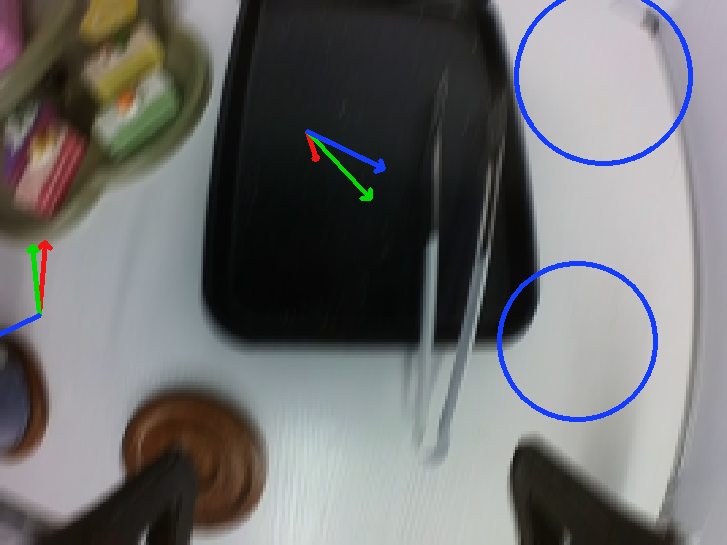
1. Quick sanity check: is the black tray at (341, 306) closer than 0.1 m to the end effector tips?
No.
